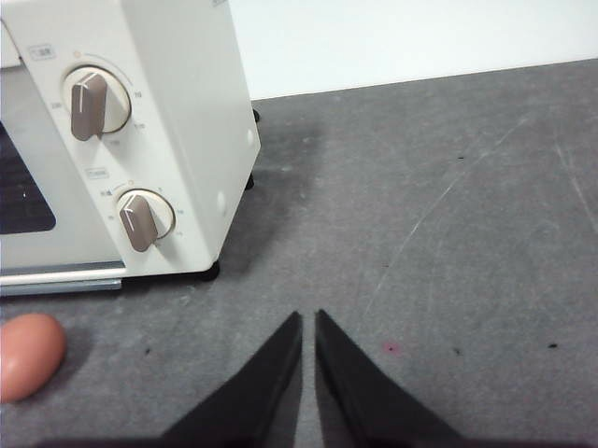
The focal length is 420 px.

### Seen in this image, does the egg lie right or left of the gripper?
left

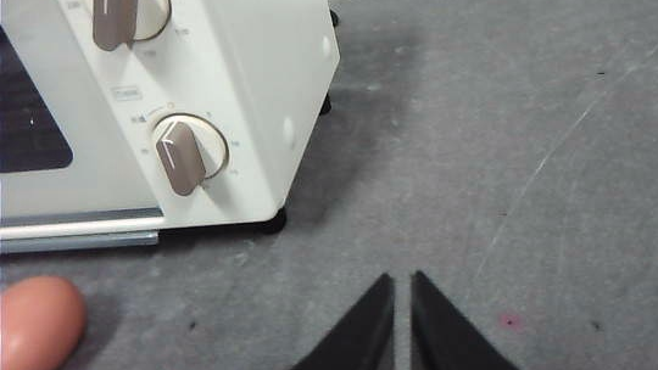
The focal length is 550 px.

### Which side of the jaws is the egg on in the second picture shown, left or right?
left

